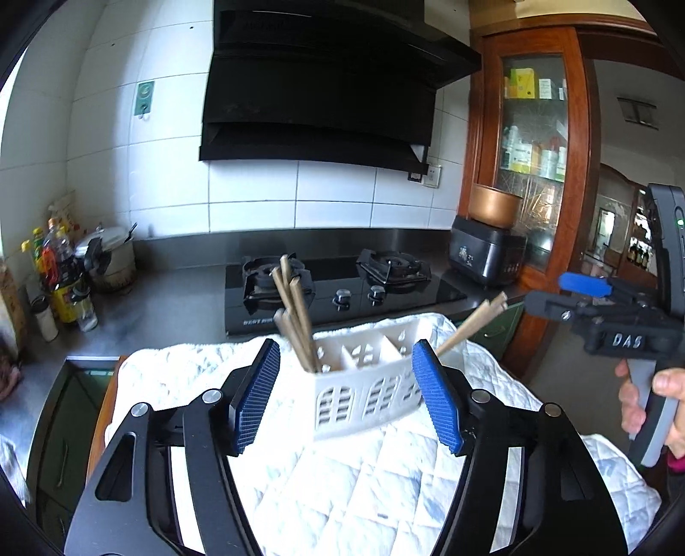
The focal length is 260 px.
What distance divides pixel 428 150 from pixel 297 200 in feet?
2.139

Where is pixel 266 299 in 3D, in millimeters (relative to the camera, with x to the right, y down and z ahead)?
(-219, 62, 703)

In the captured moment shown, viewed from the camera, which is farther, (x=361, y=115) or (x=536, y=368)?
(x=536, y=368)

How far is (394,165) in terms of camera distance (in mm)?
981

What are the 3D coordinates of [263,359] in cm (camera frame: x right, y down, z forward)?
(-3.4, 3.5, 10.3)

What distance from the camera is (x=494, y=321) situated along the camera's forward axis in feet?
2.810

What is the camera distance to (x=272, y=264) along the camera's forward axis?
81.9 centimetres

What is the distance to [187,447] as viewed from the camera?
53 millimetres

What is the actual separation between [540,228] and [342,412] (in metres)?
1.142

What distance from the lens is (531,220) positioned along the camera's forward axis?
3.155 ft

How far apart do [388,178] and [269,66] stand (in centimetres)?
67.3

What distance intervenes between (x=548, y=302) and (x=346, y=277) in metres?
0.770

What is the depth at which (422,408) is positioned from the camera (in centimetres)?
37.9

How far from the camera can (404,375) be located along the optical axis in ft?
1.003

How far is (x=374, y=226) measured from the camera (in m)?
1.141

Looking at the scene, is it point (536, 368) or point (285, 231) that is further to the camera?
point (536, 368)

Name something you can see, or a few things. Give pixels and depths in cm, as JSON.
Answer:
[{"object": "white quilted mat", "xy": [343, 479], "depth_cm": 25.7}, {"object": "white slotted utensil holder", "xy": [364, 377], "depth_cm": 27.3}, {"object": "wooden cabinet", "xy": [535, 141], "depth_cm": 84.8}]

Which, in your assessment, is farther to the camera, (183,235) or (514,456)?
(183,235)
